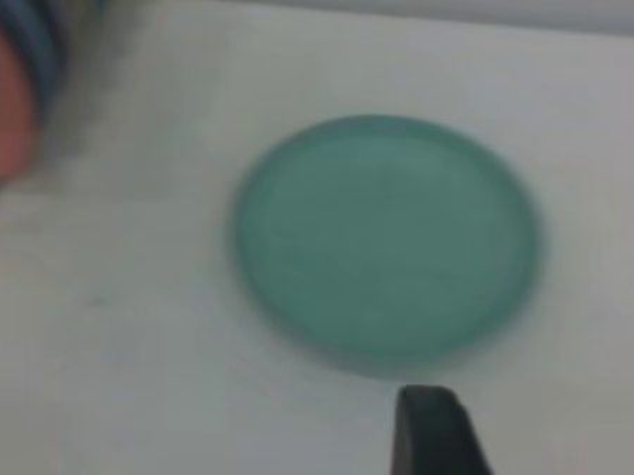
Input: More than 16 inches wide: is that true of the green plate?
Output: no
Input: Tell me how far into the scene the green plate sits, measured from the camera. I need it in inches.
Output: 22.7 inches
